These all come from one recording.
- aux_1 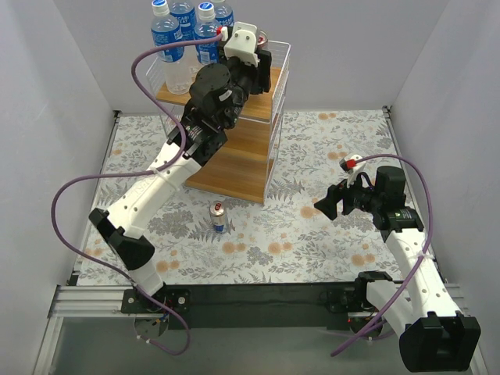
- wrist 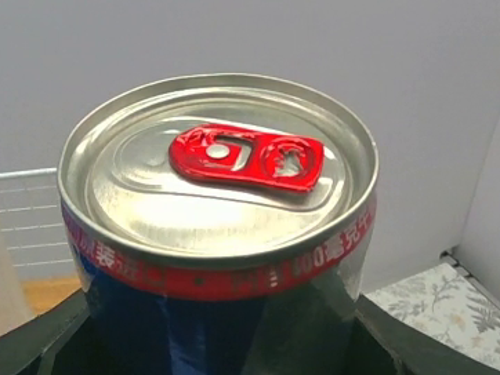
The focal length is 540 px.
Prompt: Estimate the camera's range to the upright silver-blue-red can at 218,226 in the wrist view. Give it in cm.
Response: 7.4 centimetres

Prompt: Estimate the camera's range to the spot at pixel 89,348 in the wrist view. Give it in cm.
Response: 10.4 centimetres

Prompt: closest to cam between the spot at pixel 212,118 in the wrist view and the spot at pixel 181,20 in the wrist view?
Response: the spot at pixel 212,118 in the wrist view

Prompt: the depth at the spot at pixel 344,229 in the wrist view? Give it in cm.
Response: 7.6 centimetres

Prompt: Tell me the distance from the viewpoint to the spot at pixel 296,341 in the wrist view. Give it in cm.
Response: 8.3 centimetres

